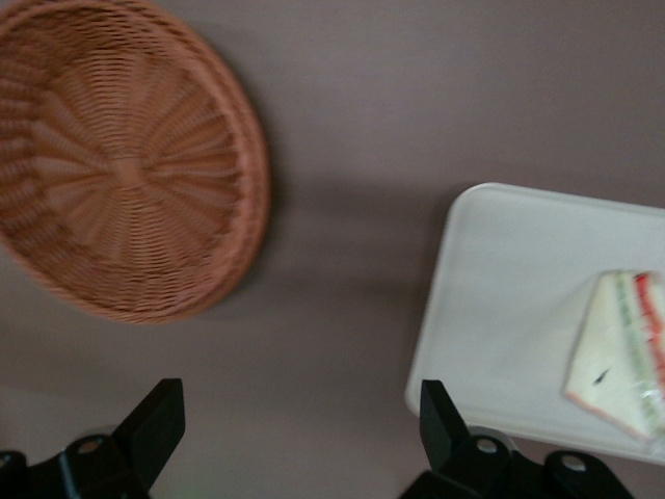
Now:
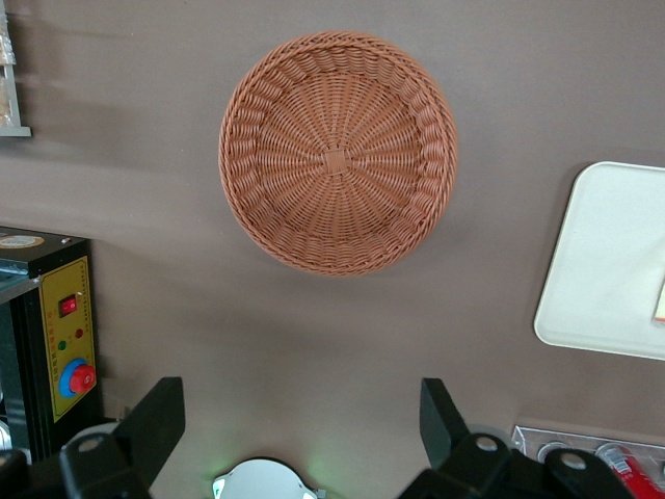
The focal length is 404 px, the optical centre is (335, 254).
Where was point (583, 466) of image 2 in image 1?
on the gripper
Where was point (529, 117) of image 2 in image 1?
[386, 118]
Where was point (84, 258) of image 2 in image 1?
out of view
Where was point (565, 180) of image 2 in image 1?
[441, 205]
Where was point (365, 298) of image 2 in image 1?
[197, 345]
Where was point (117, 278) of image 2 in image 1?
out of view
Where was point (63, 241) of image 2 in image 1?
out of view
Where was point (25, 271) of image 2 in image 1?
out of view
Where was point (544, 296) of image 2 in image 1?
[421, 356]
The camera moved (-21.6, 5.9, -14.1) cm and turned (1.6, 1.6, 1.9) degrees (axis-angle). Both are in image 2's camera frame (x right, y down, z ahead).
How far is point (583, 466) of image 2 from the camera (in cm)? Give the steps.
Match in image 1: it moves with the camera, so can't triangulate
Depth ≈ 9.3 cm
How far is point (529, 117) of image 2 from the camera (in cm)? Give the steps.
Match in image 1: (386, 118)
Lens distortion: small
With the camera's turn undone = (386, 118) rotated by (-1.6, -1.6, -1.9) degrees = (370, 129)
Parallax in x = 370 - 529 = -159 px
Pixels from centre = 370 - 335 = 35 px
Depth = (focal length · move right - pixels from centre · move ahead) / parallax = (404 · (-21.6) - 35 · (-14.1)) / (-159) = (-8726.4 - (-493.5)) / (-159) = -8232.9 / (-159) = 51.8 cm
